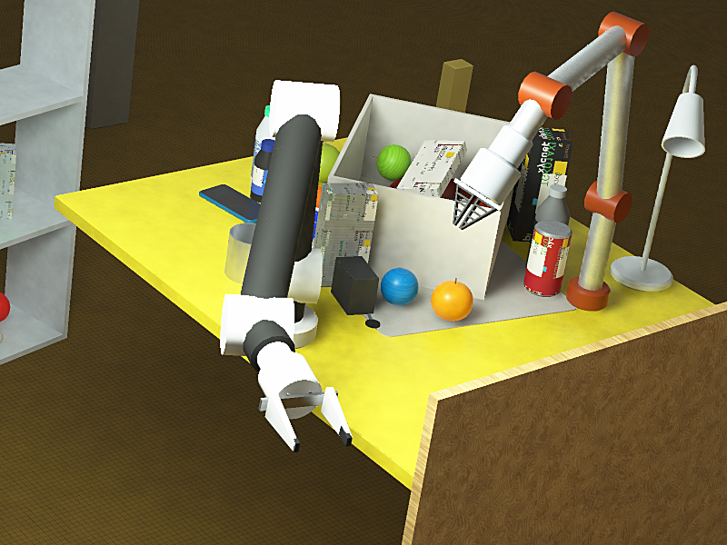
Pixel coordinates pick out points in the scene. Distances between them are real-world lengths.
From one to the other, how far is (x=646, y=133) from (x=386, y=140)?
2657 millimetres

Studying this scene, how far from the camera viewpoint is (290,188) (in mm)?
3067

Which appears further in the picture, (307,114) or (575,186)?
(575,186)

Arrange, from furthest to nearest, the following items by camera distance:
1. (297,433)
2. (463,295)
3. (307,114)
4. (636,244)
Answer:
(636,244) → (297,433) → (463,295) → (307,114)

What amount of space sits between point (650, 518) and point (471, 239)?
1.834 ft

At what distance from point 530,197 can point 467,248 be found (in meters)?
0.28

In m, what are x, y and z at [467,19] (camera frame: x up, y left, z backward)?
(0.882, -0.363, -7.035)

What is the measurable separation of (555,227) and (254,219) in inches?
21.37

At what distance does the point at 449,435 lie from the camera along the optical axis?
9.620ft

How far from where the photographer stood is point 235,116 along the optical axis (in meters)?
6.00

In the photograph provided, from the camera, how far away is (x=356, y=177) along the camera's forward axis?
3805 millimetres

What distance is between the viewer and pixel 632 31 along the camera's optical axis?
10.549 ft

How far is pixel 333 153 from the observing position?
12.464ft

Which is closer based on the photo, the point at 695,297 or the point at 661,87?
the point at 695,297

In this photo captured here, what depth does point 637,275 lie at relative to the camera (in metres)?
3.63

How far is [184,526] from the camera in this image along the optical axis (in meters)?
4.12

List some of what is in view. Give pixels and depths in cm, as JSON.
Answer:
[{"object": "box", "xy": [354, 285], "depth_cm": 334.9}]

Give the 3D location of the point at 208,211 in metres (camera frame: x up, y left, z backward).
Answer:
(0.111, 0.280, -3.653)
